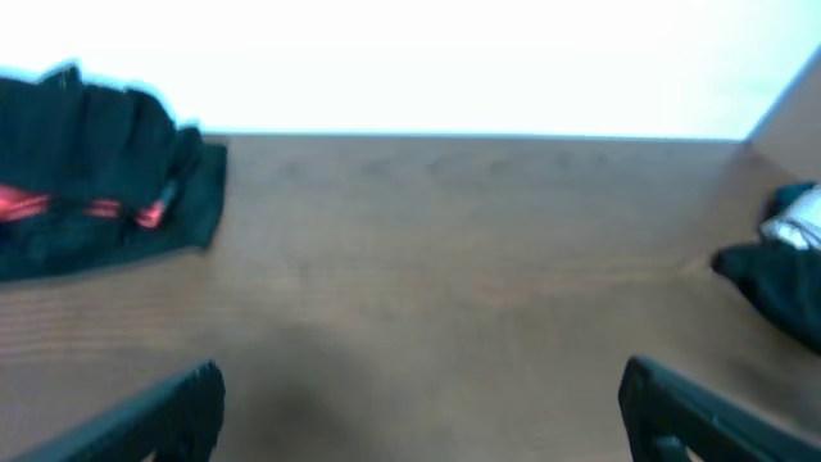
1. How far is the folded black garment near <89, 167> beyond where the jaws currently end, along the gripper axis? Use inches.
10.8 in
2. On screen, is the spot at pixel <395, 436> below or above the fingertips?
below
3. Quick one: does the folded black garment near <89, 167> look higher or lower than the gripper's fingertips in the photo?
higher
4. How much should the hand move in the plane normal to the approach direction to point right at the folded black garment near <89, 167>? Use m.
0.281 m to the left and 0.036 m down
